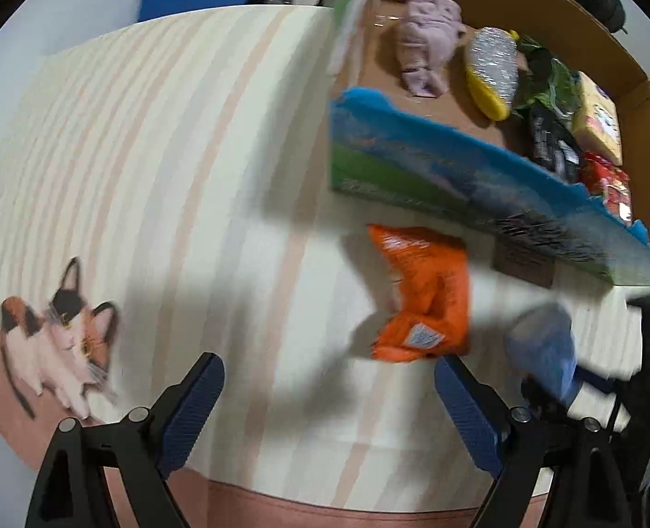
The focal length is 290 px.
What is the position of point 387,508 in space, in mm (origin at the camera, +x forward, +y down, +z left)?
(172, 207, -53)

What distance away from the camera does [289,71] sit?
20.2 centimetres

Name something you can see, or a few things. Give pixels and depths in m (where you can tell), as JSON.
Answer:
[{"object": "orange foil snack pouch", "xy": [423, 303], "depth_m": 0.149}, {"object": "cardboard box", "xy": [641, 94]}, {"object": "calico cat", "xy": [59, 336]}, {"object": "striped cloth", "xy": [177, 155], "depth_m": 0.195}]

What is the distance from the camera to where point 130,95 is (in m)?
0.20

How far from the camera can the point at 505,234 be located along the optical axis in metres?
0.18

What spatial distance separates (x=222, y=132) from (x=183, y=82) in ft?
0.27

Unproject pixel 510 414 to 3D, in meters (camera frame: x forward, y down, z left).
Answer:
(0.063, 0.045, -0.056)

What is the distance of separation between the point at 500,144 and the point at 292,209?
0.18 metres

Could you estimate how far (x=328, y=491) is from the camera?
0.17 metres

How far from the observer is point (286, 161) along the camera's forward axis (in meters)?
0.19

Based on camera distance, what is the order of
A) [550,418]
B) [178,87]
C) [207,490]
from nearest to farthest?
[550,418]
[207,490]
[178,87]

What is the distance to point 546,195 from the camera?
0.10 meters

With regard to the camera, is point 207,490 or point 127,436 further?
point 207,490

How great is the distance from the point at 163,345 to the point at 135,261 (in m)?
0.07

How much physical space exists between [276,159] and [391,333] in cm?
14.1

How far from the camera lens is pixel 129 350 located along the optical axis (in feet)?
0.60

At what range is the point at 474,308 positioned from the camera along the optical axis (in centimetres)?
18.7

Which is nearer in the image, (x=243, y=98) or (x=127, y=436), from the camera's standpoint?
(x=127, y=436)
